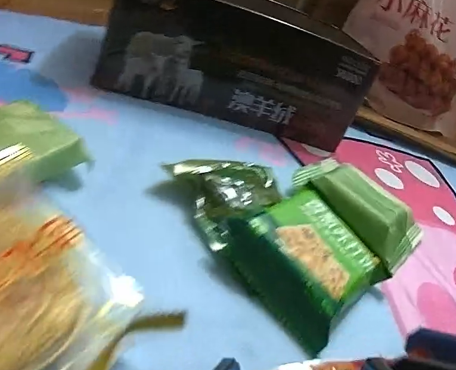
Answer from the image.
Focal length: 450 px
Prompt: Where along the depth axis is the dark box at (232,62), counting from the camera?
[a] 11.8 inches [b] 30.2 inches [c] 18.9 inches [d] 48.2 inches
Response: [a] 11.8 inches

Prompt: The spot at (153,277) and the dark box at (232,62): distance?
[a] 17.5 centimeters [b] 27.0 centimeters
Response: [a] 17.5 centimeters

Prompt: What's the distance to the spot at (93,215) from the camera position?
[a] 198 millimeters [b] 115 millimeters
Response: [a] 198 millimeters

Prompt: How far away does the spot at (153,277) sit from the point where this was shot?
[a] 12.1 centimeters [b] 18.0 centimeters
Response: [b] 18.0 centimeters

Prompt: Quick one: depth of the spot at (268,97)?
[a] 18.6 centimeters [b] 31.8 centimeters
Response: [b] 31.8 centimeters

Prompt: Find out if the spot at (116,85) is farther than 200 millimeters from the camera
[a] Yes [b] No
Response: [a] Yes

